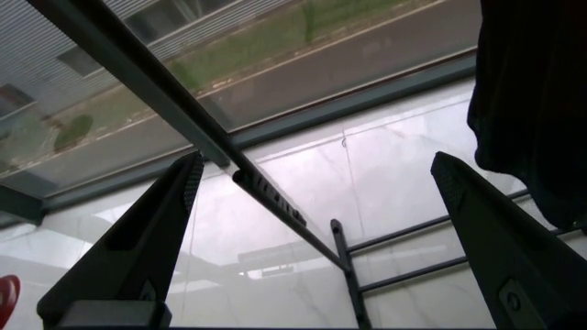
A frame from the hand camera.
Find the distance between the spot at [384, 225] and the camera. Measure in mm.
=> 1097
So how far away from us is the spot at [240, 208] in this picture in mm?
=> 1377
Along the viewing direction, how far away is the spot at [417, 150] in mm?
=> 1192
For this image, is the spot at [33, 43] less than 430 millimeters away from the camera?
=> No
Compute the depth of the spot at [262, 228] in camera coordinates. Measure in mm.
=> 1279
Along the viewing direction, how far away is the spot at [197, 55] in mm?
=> 1150
